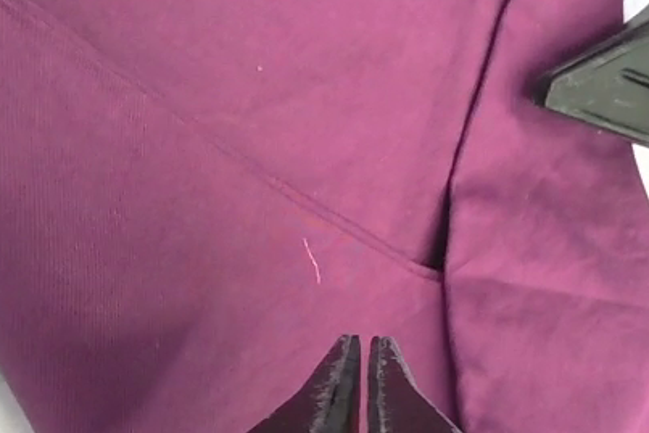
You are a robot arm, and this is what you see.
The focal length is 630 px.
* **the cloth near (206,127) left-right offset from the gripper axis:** 1.6 inches left
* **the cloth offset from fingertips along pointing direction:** 1.8 inches
